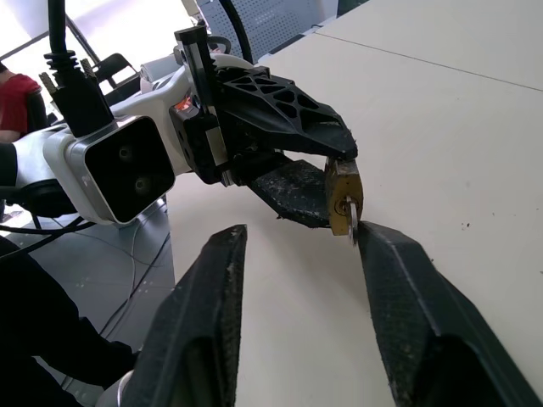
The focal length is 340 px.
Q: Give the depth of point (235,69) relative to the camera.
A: 16.3 cm
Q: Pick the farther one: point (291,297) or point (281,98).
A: point (291,297)
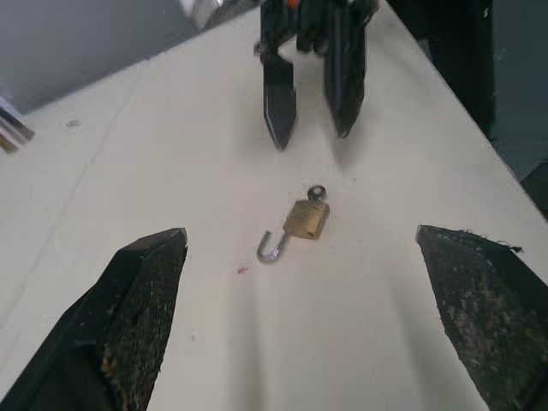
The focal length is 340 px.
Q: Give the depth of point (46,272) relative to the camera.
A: 30.9 cm
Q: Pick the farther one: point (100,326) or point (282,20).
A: point (282,20)
